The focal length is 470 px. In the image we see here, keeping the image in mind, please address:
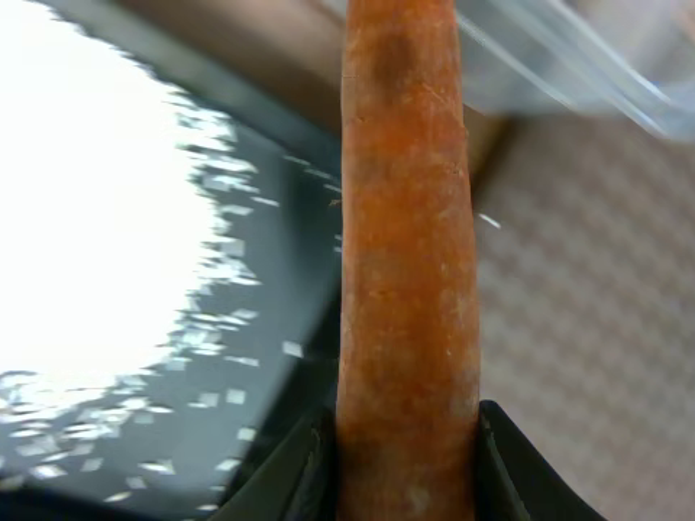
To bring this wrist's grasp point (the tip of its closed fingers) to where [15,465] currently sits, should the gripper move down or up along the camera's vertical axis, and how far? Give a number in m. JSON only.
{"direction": "down", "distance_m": 0.042}

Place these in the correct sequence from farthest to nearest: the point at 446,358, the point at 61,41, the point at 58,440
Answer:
the point at 58,440
the point at 61,41
the point at 446,358

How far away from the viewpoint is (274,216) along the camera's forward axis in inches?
7.33

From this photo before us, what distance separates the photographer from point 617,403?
235mm

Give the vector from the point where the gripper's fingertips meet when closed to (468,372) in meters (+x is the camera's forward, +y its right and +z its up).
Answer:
(-0.024, 0.010, 0.017)

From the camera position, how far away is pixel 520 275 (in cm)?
21.0

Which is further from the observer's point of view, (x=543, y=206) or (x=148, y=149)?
(x=543, y=206)

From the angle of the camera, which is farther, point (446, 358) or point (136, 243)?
point (136, 243)

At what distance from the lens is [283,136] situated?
181 millimetres

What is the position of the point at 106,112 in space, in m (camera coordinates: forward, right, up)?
(0.169, -0.082, 0.051)

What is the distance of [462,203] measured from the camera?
0.248ft

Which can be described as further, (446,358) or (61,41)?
(61,41)

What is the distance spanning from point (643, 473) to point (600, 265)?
5.15 inches

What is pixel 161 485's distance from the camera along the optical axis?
7.84 inches

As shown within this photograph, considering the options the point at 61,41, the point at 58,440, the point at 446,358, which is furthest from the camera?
the point at 58,440

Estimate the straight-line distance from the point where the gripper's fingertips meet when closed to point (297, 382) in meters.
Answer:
0.11

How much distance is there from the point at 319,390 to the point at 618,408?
0.16 m

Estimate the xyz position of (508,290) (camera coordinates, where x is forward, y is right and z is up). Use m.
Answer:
(0.211, 0.075, -0.014)

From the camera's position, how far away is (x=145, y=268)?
18.0 cm

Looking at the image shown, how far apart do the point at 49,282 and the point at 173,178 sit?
0.184 ft

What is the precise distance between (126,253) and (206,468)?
9.4cm

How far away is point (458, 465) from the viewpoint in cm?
6.6

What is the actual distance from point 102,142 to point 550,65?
0.584ft

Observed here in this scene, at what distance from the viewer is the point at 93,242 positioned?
17.5 cm

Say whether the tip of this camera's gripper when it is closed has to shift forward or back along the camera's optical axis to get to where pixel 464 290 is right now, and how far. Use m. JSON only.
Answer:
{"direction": "back", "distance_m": 0.022}

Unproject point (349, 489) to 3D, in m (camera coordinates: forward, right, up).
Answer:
(0.071, 0.000, -0.035)
